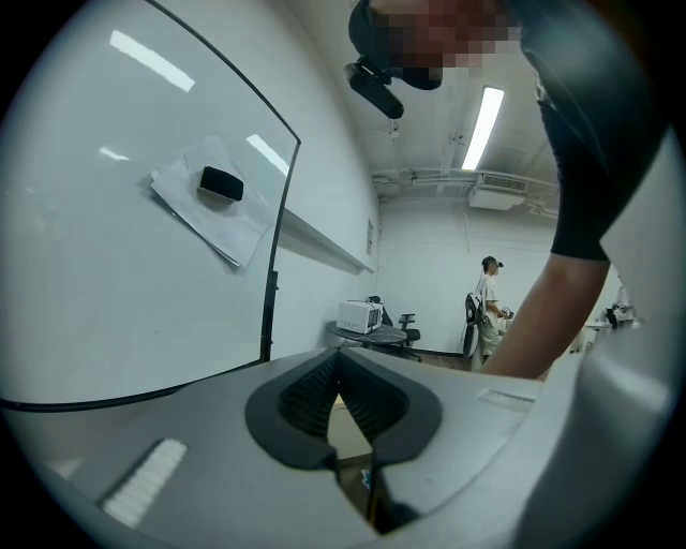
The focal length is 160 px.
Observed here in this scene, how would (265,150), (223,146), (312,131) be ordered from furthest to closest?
(312,131) > (265,150) > (223,146)

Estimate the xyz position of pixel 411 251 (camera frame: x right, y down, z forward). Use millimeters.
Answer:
(1405, -461, 3110)

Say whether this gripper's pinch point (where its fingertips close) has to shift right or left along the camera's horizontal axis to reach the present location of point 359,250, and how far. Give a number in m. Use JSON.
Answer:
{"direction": "right", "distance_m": 0.232}

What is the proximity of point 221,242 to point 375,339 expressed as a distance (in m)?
1.325

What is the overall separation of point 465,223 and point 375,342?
3188 mm

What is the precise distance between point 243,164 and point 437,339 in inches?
138.64

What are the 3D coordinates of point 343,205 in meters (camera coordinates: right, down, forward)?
(0.018, -0.694, 1.551)

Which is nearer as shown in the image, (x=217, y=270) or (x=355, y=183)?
(x=217, y=270)

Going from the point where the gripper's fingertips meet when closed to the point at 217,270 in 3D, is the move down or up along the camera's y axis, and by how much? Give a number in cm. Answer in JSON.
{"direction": "up", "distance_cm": 6.2}

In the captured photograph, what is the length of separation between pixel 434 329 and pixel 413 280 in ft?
3.436

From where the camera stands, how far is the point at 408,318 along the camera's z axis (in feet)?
9.557

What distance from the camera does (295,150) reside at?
22.41 inches

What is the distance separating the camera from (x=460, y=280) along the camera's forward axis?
2713 millimetres

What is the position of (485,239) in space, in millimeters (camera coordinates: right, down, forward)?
(2915, -703, 2619)

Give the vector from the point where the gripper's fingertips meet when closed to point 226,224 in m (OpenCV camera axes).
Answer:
(-0.306, -0.182, 0.248)

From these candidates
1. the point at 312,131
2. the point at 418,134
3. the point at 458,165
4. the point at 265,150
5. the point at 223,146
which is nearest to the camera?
the point at 223,146

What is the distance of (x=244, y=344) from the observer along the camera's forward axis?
1.412 ft

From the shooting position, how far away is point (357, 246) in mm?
2053

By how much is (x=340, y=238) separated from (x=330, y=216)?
0.871 ft

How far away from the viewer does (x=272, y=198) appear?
19.71 inches

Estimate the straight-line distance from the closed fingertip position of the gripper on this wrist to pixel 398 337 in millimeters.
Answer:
1514

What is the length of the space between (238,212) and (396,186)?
3364mm

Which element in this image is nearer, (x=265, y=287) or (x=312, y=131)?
(x=265, y=287)

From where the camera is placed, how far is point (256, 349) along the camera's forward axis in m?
0.474

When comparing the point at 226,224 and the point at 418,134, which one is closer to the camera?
the point at 226,224

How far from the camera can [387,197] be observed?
11.222 feet

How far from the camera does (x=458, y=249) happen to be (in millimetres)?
2798
